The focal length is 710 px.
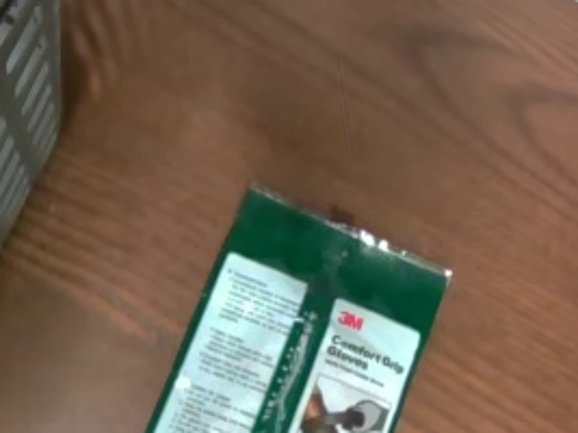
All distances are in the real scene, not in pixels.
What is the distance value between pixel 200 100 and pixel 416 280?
0.178 meters

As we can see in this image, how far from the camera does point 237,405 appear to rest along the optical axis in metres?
0.402

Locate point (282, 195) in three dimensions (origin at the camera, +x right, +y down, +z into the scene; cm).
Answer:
(-0.3, -1.2, 44.7)

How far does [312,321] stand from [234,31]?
0.194m

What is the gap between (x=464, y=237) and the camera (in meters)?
0.462

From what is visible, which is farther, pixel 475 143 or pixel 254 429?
pixel 475 143

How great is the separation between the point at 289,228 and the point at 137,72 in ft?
0.440

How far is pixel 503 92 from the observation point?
49.2 cm

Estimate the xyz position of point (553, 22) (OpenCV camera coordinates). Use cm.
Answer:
(19.5, -14.2, 51.2)

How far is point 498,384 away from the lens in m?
0.445

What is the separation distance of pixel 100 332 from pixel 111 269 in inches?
1.45

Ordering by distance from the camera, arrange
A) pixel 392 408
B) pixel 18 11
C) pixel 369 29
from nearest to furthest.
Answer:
pixel 18 11 → pixel 392 408 → pixel 369 29

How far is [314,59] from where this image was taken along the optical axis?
471mm

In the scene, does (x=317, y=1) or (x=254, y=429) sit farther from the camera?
(x=317, y=1)

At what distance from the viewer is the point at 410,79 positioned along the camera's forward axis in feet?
1.576

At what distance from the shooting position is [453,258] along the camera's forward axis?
1.503 feet

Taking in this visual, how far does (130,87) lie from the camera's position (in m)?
0.445

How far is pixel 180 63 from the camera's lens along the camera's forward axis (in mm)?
454

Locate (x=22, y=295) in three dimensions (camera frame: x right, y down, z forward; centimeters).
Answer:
(-14.9, 4.5, 40.7)

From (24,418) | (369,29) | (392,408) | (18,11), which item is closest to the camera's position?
(18,11)

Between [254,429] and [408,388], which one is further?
[408,388]

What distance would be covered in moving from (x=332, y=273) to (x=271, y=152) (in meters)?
0.086

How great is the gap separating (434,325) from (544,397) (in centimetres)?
9.0
